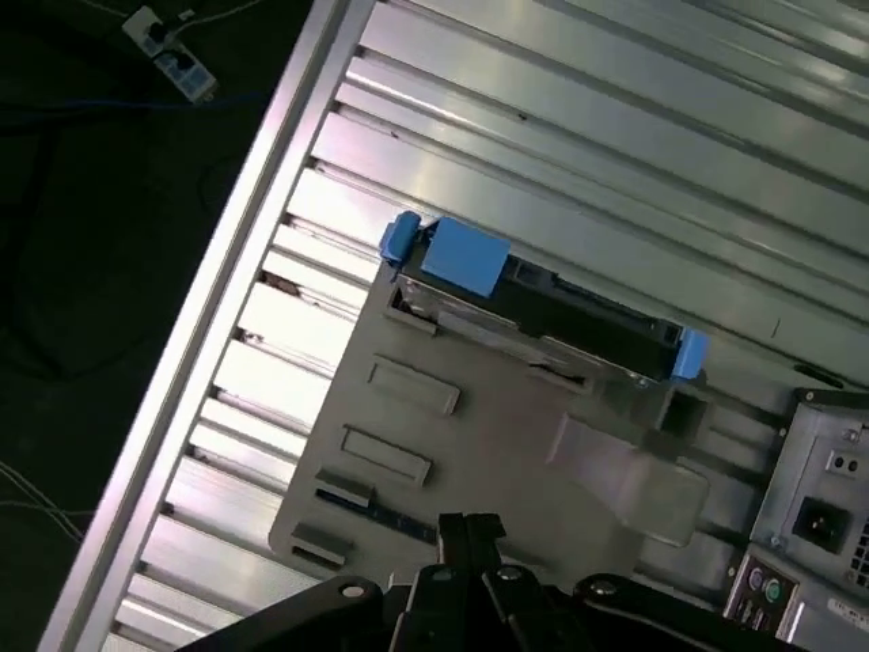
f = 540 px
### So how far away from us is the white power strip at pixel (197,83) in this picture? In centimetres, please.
116.8

